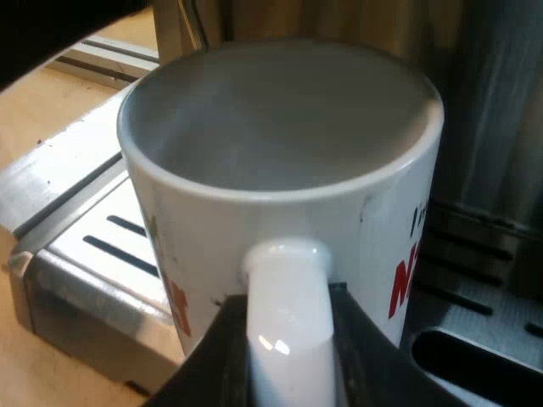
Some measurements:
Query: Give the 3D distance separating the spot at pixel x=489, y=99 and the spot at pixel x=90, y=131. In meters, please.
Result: About 0.238m
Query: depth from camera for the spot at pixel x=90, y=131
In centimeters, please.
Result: About 33.2cm
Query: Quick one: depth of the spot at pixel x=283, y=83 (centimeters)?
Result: About 16.8cm
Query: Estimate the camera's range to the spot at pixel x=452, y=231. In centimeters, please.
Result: About 24.6cm
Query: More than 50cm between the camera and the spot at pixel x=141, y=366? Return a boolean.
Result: False
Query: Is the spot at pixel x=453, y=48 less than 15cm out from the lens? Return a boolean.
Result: False
